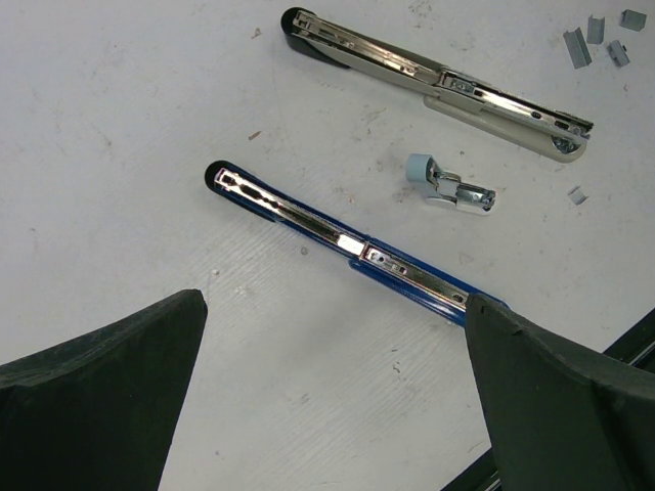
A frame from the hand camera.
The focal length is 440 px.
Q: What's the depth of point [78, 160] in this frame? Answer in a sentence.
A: Point [78, 160] lies at roughly 15.3 inches from the camera.
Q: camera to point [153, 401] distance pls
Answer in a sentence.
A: The estimated depth of point [153, 401] from the camera is 4.4 inches.
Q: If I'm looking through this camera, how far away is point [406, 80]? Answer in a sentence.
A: Relative to the camera, point [406, 80] sits at a depth of 15.1 inches.
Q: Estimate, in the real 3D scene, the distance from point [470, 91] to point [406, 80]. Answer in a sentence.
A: The 3D distance between point [470, 91] and point [406, 80] comes to 2.2 inches.
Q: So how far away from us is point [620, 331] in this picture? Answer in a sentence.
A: The estimated depth of point [620, 331] from the camera is 15.3 inches.
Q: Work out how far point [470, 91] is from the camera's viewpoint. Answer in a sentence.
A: The camera sees point [470, 91] at a depth of 14.7 inches.
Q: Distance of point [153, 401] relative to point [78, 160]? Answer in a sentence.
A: A string stretched from point [78, 160] to point [153, 401] would measure 13.5 inches.
